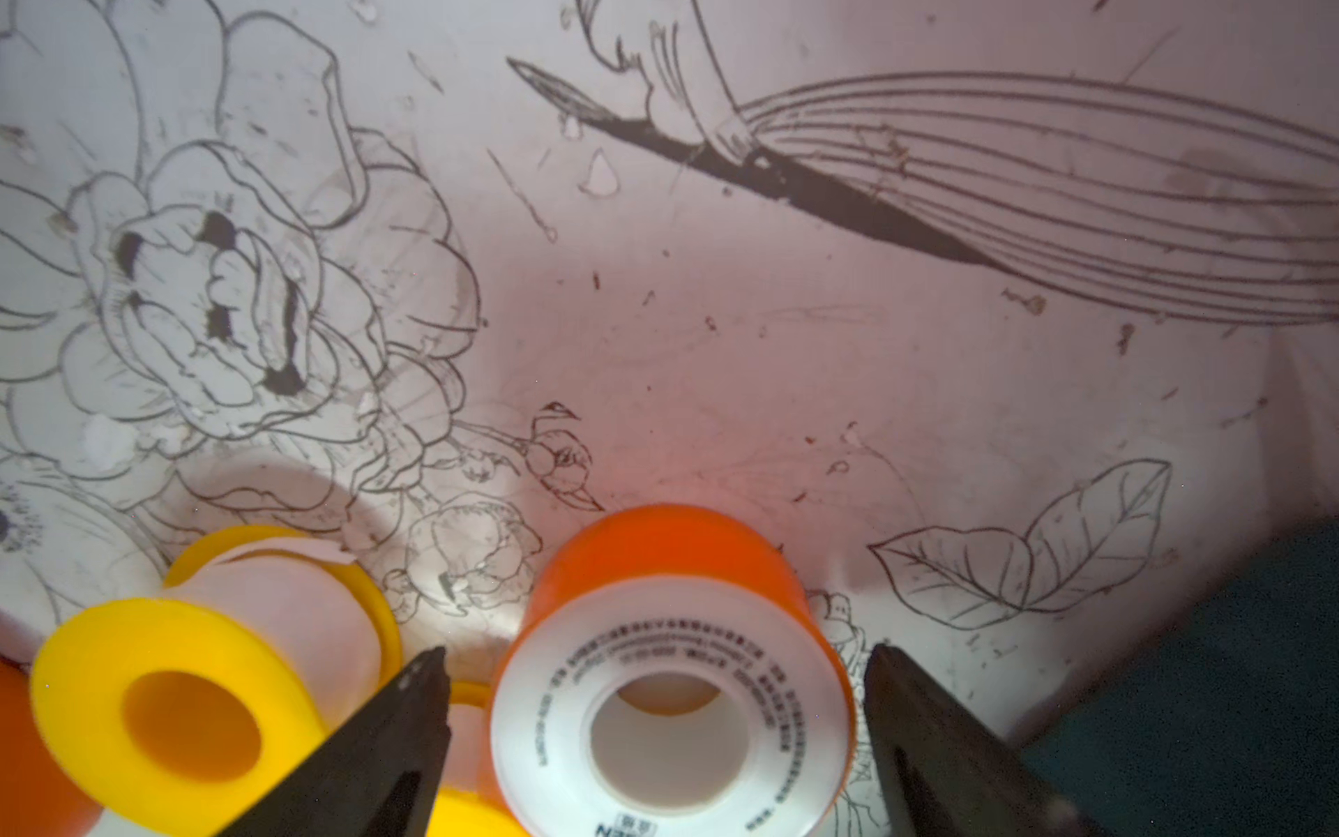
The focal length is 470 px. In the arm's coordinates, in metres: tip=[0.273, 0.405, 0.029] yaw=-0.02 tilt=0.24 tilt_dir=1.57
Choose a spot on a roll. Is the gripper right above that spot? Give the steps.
Roll: pixel (671, 713)
Spot straight below the gripper: (661, 615)
Error right in the image ~ 0.003 m
Error up in the image ~ -0.023 m
Image right, in the arm's axes = (cos(yaw), sin(yaw)) = (cos(-0.02), sin(-0.02)) = (1.000, -0.020)
Image up, in the arm's axes = (-sin(yaw), cos(yaw)) = (0.020, 1.000)
Move = error right * image right + error up * image up = 0.003 * (1.000, -0.020) + (-0.023) * (0.020, 1.000) = (0.003, -0.023) m
Goal = tip + move = (0.273, 0.405) + (0.003, -0.023) = (0.276, 0.382) m
Distance to move = sqrt(0.003**2 + (-0.023)**2) = 0.023 m
Lined up (within 0.02 m)? 0.023 >= 0.02, so no
